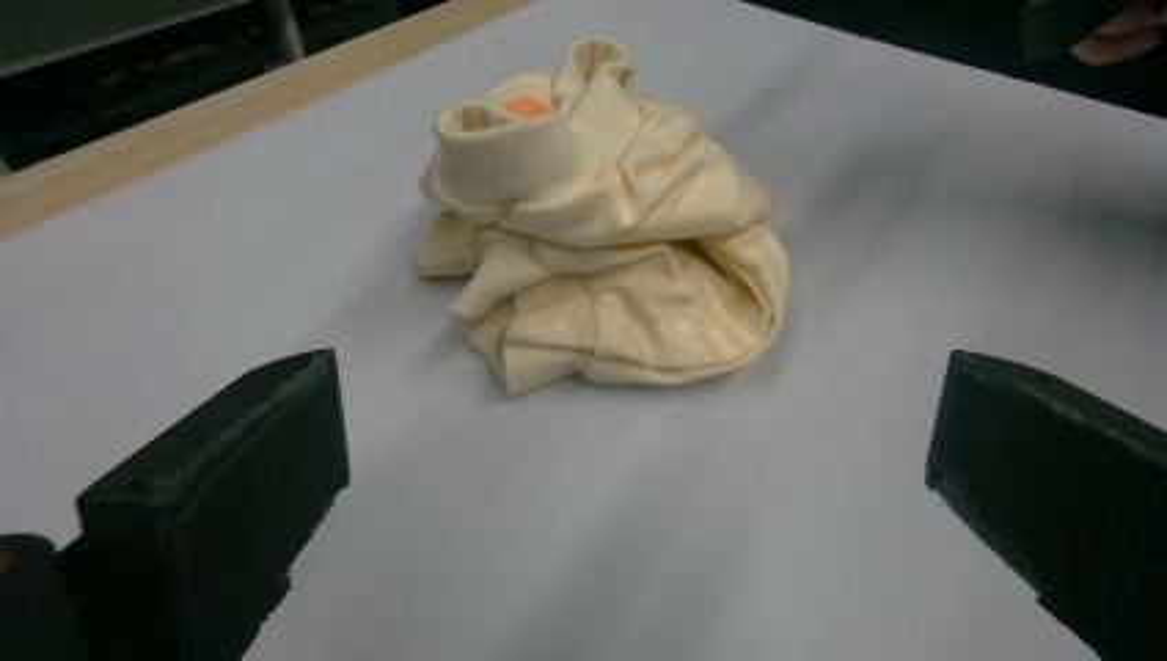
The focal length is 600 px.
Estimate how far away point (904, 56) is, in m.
0.494
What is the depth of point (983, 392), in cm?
7.7
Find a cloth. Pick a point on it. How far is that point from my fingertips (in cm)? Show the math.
Where the fingertips would meet: pixel (634, 370), depth ≈ 11.4 cm
Cloth: pixel (601, 224), depth ≈ 21.6 cm
Ahead = object depth − fingertip depth = 21.6 − 11.4 = 10.2 cm
Right of the fingertips ≈ -0.3 cm
Down from the fingertips ≈ -4.6 cm
Total distance = √(ahead² + right² + down²) = √(10.2² + (-0.3)² + (-4.6)²) = 11.2 cm
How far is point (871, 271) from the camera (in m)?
0.314
